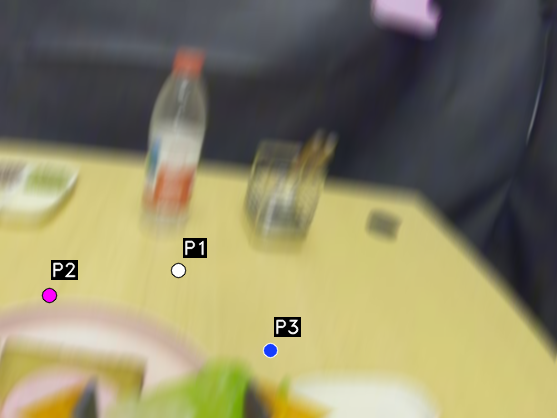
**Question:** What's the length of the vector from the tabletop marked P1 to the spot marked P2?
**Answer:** I'd say 5.4 inches.

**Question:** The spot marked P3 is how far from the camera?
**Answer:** Estimated at 12.7 inches.

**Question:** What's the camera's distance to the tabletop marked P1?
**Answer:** The tabletop marked P1 sits about 15.9 inches away.

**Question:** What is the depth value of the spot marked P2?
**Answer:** Estimated at 12.4 inches.

